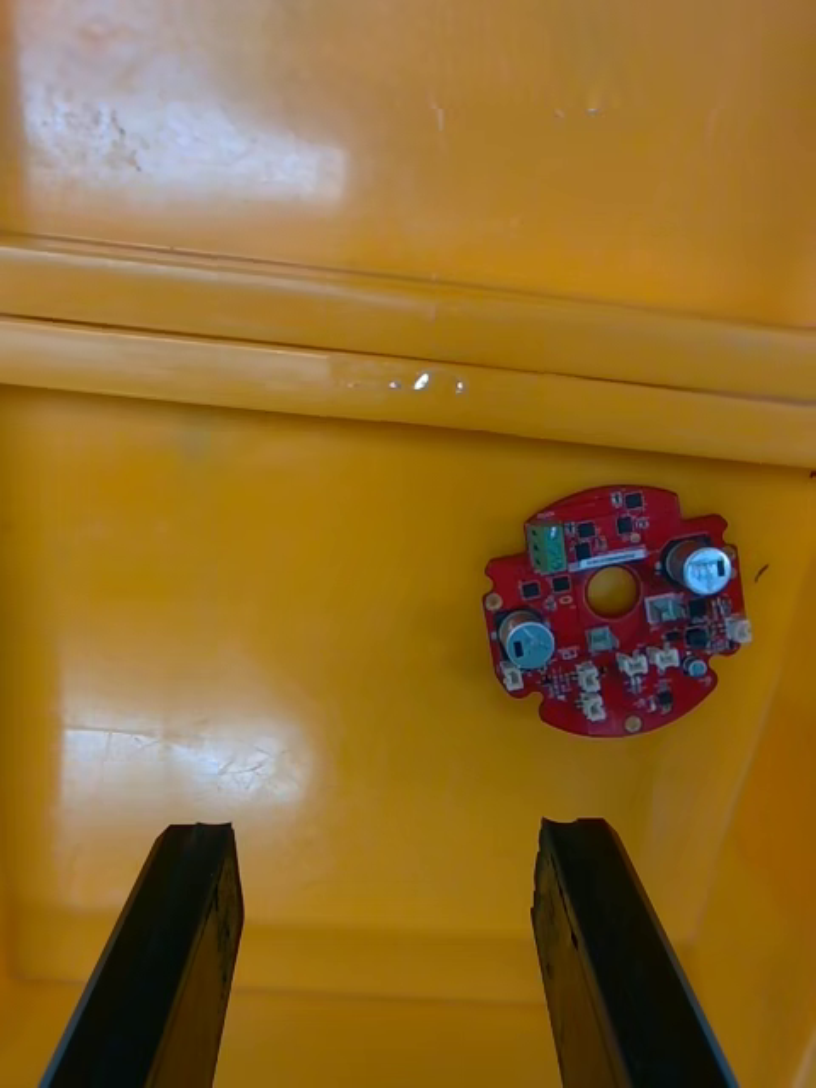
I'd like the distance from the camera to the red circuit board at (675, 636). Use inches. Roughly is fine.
Maybe 9 inches.
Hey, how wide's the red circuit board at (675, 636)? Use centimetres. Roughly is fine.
I'd estimate 9 centimetres.
